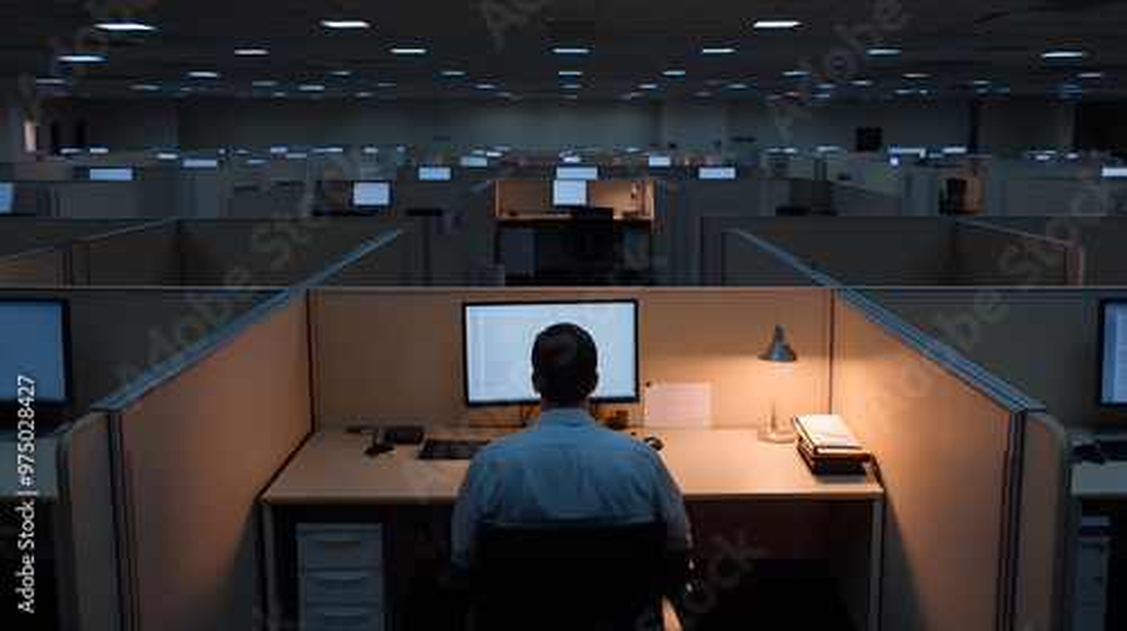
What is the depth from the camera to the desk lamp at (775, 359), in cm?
271.3
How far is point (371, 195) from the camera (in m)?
8.891
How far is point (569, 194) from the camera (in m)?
9.469
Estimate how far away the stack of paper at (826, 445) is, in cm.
250.2
